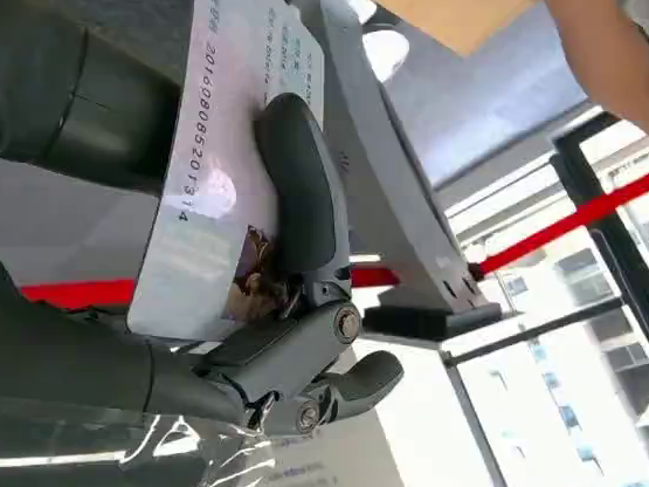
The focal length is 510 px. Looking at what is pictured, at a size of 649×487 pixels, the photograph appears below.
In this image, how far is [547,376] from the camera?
3493 millimetres

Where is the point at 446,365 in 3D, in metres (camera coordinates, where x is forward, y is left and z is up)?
(3.898, -0.925, -0.933)

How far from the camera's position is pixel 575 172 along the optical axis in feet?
10.53

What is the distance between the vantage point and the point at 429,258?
120.7 cm

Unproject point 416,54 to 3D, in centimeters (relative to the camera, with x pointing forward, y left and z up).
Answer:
(190.9, -34.8, 71.5)

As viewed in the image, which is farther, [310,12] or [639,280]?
[639,280]

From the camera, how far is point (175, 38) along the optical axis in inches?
55.79

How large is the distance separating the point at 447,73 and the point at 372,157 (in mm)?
1059

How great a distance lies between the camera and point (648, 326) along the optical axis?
9.657 ft

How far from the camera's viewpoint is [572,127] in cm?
317.2

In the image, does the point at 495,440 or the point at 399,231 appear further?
the point at 495,440

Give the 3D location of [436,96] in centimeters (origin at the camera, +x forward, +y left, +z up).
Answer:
(228.8, -50.5, 66.4)

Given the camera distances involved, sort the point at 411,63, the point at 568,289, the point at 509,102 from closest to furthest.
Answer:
1. the point at 411,63
2. the point at 509,102
3. the point at 568,289

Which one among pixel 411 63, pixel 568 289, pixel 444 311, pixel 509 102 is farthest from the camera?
pixel 568 289

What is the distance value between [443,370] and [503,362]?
432mm

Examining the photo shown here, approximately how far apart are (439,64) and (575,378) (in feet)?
7.91

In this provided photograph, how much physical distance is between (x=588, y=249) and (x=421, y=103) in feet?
5.84

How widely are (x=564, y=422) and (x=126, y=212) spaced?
10.007 ft

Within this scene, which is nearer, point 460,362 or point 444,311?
point 444,311

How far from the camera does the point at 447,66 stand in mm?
2068

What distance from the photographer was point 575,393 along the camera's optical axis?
3372 millimetres

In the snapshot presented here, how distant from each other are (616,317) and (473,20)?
127.43 inches

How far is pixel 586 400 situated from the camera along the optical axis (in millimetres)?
3329
